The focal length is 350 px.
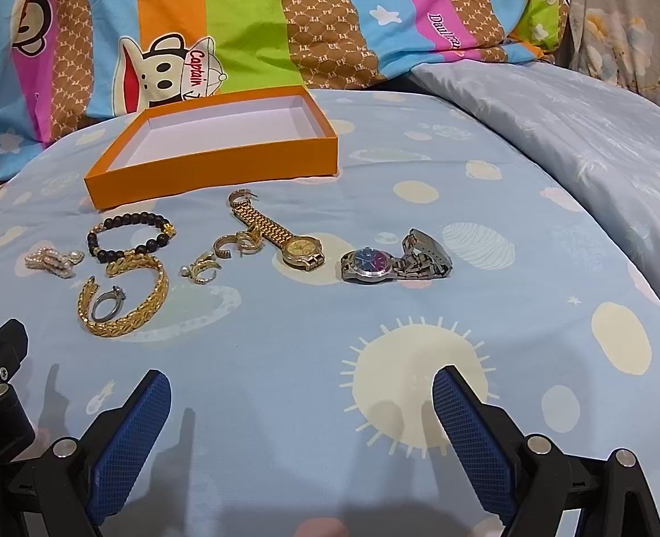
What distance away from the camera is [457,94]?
429 mm

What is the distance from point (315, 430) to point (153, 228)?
0.18m

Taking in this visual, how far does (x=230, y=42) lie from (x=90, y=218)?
0.47 metres

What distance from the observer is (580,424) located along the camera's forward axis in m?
0.12

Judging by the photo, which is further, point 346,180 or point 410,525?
point 346,180

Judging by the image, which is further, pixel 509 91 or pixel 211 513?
pixel 509 91

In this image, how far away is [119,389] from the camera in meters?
0.13

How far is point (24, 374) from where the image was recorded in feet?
0.43

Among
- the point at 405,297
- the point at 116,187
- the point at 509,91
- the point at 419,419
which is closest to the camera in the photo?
the point at 419,419

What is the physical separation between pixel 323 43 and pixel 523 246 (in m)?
0.55

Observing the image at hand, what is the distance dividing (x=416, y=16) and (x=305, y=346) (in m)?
0.74

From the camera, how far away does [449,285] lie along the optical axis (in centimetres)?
18.4

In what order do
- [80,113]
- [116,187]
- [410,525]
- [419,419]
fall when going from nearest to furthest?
1. [410,525]
2. [419,419]
3. [116,187]
4. [80,113]

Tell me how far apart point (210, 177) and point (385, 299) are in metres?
0.17

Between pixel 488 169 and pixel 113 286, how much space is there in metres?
0.31

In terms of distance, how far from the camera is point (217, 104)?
15.44 inches

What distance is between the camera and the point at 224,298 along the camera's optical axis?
17.5 cm

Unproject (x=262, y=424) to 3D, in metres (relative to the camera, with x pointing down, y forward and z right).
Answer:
(0.062, 0.127, -0.026)

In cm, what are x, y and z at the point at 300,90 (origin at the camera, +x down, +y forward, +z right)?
(-22.5, 40.1, -3.4)

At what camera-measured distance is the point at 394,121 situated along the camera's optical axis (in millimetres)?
380

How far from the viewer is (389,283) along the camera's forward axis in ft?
0.60

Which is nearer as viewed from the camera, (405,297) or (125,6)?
(405,297)

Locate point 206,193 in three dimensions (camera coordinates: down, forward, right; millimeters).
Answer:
(-58, 253, -94)
